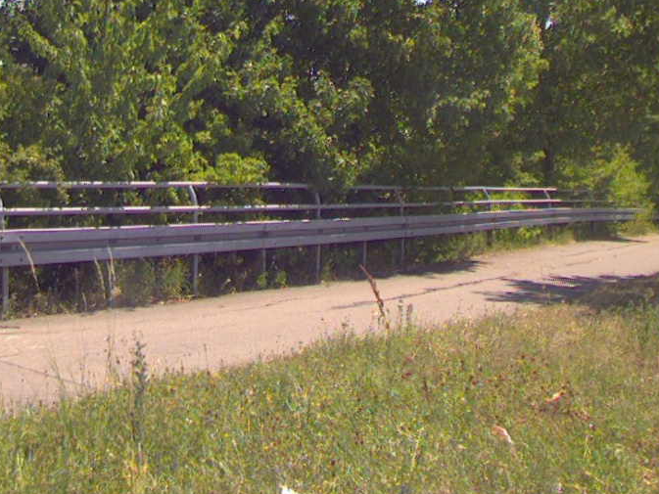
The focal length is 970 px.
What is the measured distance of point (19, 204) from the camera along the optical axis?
27.4 feet

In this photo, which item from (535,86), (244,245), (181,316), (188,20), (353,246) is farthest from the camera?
(535,86)

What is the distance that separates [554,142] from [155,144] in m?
16.1

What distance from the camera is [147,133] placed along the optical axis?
10773mm

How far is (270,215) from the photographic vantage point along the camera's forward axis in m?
11.6

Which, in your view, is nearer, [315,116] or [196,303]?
[196,303]

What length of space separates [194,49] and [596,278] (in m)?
6.21

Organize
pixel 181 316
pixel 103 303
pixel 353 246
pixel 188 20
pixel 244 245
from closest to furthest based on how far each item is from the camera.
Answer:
pixel 181 316 < pixel 103 303 < pixel 244 245 < pixel 188 20 < pixel 353 246

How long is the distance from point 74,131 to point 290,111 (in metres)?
3.33

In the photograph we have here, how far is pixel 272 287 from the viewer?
36.9 feet

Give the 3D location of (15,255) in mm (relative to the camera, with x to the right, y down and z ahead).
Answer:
(-2724, 95, 8207)

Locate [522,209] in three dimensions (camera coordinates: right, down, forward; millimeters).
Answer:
(3500, -717, 19657)

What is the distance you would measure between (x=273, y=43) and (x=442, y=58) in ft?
14.3

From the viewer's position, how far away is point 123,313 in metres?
8.56

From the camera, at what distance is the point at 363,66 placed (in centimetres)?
1583

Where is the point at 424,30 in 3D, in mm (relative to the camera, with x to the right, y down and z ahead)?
(1314, -2975, 14304)

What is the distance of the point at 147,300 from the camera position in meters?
9.73

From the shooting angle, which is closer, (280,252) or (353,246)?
(280,252)

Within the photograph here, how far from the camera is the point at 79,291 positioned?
945 centimetres

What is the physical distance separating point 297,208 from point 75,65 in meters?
3.91

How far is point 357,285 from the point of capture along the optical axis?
11962 millimetres

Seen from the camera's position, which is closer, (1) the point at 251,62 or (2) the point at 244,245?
(2) the point at 244,245

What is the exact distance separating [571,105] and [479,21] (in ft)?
32.5
